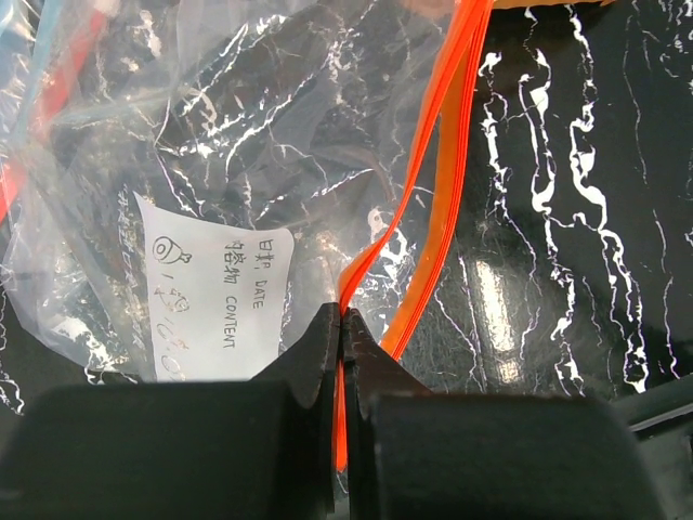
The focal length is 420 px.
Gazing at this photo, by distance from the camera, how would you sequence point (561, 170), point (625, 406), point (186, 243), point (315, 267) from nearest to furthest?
point (186, 243) → point (315, 267) → point (561, 170) → point (625, 406)

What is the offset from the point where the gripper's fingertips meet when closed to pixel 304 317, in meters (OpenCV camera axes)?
(-0.028, 0.018, 0.146)

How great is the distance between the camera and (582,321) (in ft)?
1.110

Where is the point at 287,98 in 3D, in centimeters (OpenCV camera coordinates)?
(-4.1, -11.1, 28.2)

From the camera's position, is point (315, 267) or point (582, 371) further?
point (582, 371)

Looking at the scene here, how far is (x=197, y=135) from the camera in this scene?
10.77 inches

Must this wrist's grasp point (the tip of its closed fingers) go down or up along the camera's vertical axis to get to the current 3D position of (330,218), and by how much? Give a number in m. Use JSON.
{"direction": "up", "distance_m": 0.051}

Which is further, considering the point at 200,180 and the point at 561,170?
the point at 561,170

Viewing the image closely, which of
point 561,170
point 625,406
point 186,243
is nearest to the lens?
point 186,243

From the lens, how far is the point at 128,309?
0.901ft

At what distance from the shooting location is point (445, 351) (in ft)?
1.039

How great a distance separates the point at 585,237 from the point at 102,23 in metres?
0.371

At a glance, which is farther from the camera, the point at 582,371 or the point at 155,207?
the point at 582,371

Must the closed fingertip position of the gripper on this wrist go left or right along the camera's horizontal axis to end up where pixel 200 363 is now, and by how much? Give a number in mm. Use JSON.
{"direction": "left", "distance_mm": 94}

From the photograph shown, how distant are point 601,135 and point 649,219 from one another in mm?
82

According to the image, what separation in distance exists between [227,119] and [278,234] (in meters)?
0.082

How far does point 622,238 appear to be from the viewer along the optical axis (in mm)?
341

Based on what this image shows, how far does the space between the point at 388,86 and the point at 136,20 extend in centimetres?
16.6

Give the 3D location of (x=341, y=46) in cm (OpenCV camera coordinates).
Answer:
(-0.4, -14.9, 28.7)

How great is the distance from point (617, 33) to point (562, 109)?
7.8cm

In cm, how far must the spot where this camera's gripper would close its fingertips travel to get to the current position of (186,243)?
15.9

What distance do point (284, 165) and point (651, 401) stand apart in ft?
1.190

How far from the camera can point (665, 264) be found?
35.1cm

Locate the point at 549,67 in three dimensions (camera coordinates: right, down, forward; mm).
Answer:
(153, -150, 318)

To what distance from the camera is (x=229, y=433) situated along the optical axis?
33 millimetres

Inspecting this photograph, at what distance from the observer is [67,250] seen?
10.46 inches

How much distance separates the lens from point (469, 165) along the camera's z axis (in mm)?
311
